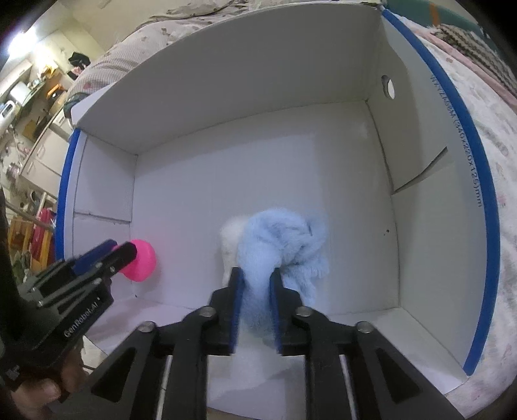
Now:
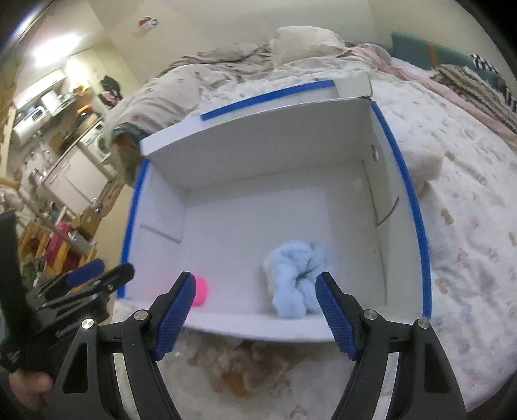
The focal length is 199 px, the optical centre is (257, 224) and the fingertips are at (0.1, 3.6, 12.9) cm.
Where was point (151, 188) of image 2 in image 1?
[84, 163]
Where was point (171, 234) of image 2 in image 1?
[116, 215]
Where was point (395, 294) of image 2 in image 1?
[413, 295]
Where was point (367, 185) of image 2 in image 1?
[376, 134]
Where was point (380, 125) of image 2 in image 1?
[404, 39]
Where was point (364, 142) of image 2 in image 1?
[370, 72]
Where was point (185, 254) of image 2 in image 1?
[136, 234]
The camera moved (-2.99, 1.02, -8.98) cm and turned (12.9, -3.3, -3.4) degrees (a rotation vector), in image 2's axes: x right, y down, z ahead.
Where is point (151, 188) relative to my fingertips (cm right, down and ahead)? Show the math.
Same point in image 1: (84, 163)
Lens distortion: too large to triangulate
Depth ≈ 28.5 cm
Right of the camera ≈ -17.0 cm
Down from the camera ≈ -5.8 cm
Offset = (right, down, depth) - fingertips = (-17.0, -5.8, 28.5) - (0.1, 3.6, 12.9) = (-17.1, -9.4, 15.6) cm
If I closed now, would that point be between the fingertips? no
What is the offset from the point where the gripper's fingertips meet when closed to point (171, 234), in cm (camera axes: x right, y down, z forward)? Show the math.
Same point in image 1: (116, 215)
Lens distortion: too large to triangulate
Depth ≈ 32.2 cm
Right of the camera ≈ -14.8 cm
Down from the camera ≈ 1.8 cm
Offset = (right, down, depth) - fingertips = (-14.8, 1.8, 32.2) - (0.1, 3.6, 12.9) = (-14.9, -1.8, 19.3) cm
If I closed now, would that point be between the fingertips? no
